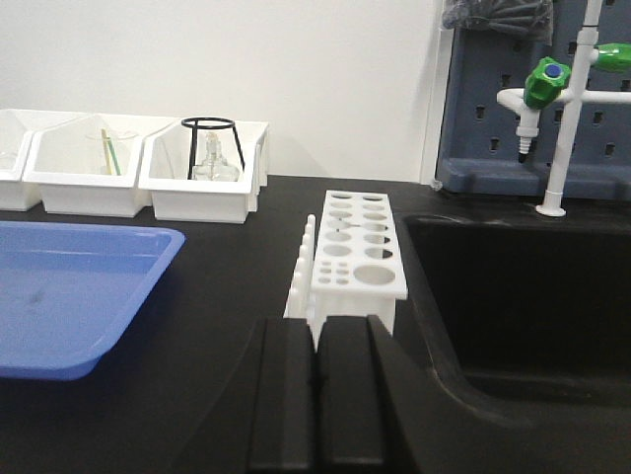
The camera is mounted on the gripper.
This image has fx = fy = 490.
Tell me the distance from the viewpoint to the sink near (513, 287). (Unit: cm) No need to be exact. Leave out the unit. -> 78
Need depth of pixel (71, 259) from the camera. (Unit: cm) No need to be exact. Leave out the unit. -> 57
What distance separates pixel (454, 30) from the camera? (Unit: cm) No need to be exact. Leave out the unit. -> 84
